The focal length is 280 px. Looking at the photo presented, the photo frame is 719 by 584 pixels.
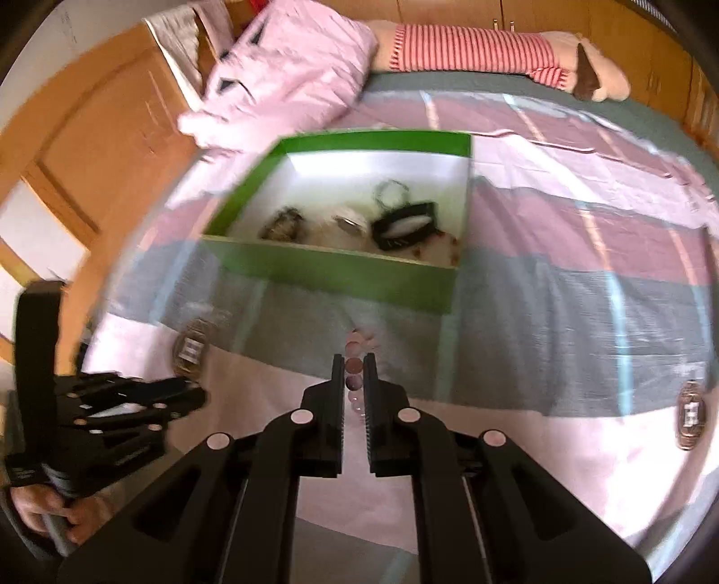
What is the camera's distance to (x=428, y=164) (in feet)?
1.063

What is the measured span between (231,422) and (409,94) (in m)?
0.698

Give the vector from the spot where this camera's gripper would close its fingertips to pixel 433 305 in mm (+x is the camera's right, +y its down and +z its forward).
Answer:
(67, -25, 104)

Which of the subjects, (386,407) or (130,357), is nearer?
(386,407)

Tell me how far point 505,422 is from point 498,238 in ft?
0.618

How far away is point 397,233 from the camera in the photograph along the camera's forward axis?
0.291m

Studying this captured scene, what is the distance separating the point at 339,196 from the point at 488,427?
0.319m

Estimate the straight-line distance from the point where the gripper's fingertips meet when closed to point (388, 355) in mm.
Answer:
110

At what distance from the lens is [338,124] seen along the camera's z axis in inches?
19.34

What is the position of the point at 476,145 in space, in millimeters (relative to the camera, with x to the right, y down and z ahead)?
(191, -233, 365)

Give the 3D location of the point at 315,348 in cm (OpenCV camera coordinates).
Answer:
(-3.7, 5.2, 25.3)

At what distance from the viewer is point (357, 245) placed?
30.1 cm

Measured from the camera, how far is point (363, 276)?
0.229m

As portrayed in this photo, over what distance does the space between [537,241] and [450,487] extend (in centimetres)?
29.1

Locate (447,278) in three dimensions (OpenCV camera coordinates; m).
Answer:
(0.066, -0.010, 0.191)

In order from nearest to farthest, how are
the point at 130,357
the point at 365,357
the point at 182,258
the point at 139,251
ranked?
the point at 365,357 < the point at 130,357 < the point at 182,258 < the point at 139,251

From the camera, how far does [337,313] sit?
0.876 feet

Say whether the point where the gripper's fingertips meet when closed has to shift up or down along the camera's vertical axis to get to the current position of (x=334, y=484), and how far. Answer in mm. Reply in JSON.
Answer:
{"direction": "down", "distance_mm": 119}

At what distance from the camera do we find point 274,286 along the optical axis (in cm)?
30.2

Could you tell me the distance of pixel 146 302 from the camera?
35.2 centimetres

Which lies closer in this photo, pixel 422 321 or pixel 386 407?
pixel 386 407

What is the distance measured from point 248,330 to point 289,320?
0.049 meters

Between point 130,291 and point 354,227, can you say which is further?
point 130,291

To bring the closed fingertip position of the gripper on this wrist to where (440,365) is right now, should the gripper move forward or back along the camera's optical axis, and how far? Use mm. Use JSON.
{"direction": "forward", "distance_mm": 90}

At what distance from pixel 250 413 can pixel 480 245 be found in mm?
287

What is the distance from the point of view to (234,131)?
42.3cm

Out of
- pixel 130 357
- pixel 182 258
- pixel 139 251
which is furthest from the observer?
pixel 139 251
